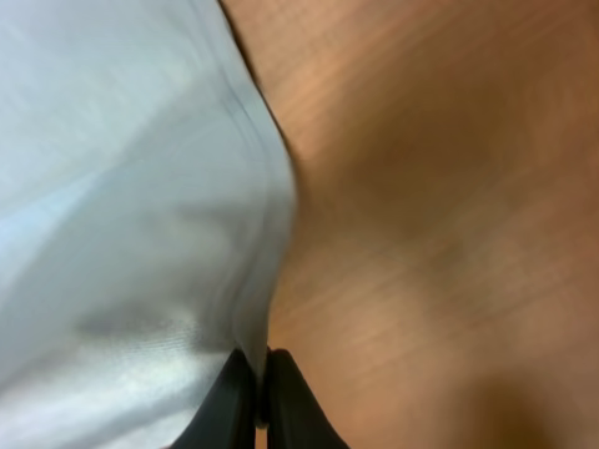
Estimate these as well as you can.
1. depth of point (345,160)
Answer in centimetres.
17.7 cm.
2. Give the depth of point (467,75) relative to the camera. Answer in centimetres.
15.9 cm.
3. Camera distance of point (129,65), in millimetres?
168 mm.
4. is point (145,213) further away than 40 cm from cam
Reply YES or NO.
NO.
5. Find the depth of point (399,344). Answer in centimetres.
20.8 cm.
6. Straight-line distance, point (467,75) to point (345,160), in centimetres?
5.5 cm.
